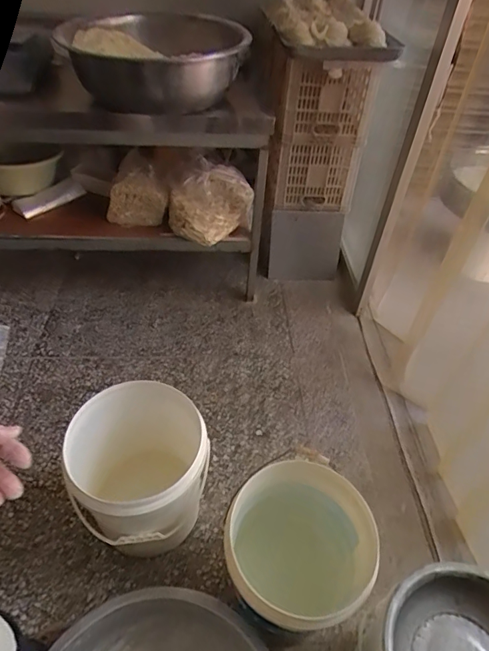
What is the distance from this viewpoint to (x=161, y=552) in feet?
3.900

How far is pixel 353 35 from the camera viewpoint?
1.374 metres

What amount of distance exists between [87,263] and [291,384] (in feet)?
3.605

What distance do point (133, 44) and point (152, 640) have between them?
5.250 ft

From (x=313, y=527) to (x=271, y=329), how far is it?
789mm

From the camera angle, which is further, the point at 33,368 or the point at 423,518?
the point at 33,368

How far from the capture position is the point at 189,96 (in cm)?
127.7

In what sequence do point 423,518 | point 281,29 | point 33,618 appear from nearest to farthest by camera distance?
1. point 33,618
2. point 423,518
3. point 281,29

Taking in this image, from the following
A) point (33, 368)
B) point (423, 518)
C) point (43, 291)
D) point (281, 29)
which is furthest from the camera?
point (43, 291)

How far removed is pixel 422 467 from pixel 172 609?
2.856 ft

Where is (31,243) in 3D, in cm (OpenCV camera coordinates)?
(-76.8, -29.6, 160.8)

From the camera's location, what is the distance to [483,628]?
2.755 feet

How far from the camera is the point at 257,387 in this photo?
5.247 ft

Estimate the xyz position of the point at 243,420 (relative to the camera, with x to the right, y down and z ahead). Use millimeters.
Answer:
(-2, 315, 1487)

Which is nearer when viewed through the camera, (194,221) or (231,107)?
(231,107)

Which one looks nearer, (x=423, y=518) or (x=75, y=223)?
(x=423, y=518)

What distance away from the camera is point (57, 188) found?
1.728 m

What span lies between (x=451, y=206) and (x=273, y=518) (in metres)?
1.510

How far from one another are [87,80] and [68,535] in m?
1.261

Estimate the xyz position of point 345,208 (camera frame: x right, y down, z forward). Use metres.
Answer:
(0.429, -0.500, 1.906)

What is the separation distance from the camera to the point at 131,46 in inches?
52.48

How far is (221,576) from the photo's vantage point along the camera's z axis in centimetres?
115.2

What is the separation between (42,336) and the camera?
1692mm
